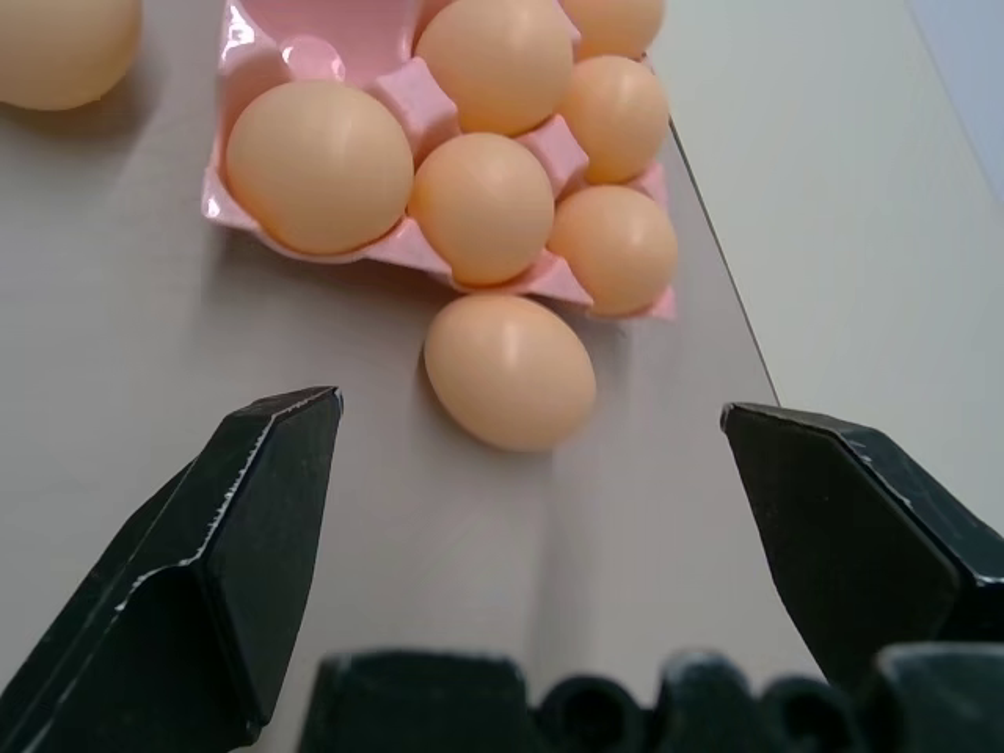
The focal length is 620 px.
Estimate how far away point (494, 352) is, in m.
0.152
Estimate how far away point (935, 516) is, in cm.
6.1
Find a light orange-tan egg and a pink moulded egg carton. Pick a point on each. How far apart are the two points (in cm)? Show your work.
Light orange-tan egg: pixel (615, 236), depth ≈ 17.3 cm
Pink moulded egg carton: pixel (356, 43), depth ≈ 17.0 cm
Difference in the image plane ≈ 8.9 cm
Depth difference = 17.3 - 17.0 = 0.3 cm
Total distance = √(difference in the image plane² + depth difference²) = √(8.9² + 0.3²) = 8.9 cm
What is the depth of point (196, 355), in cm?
14.3
